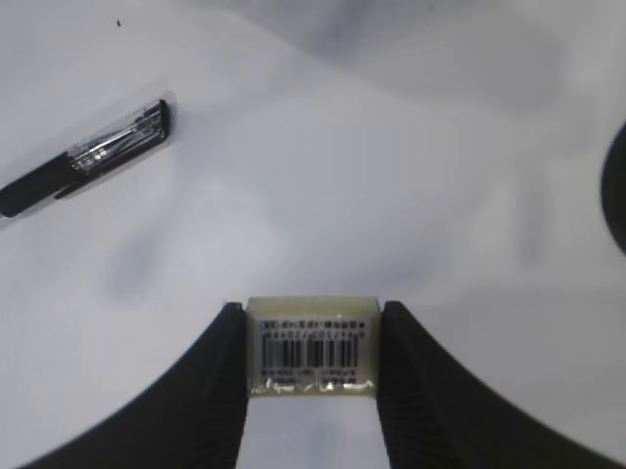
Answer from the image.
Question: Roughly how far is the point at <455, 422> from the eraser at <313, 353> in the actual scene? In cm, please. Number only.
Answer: 4.8

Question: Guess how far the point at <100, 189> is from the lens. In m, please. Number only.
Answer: 0.181

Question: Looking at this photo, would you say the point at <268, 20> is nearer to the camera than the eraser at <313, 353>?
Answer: no

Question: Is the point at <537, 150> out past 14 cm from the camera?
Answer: yes

